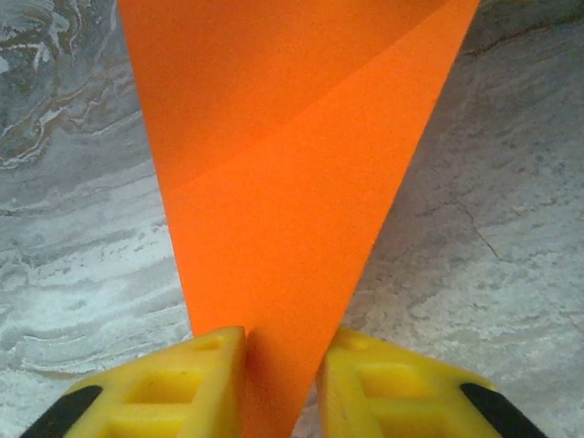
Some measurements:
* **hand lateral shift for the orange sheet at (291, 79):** 0.003 m to the right
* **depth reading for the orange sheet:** 0.103 m
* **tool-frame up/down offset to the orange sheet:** 0.056 m up
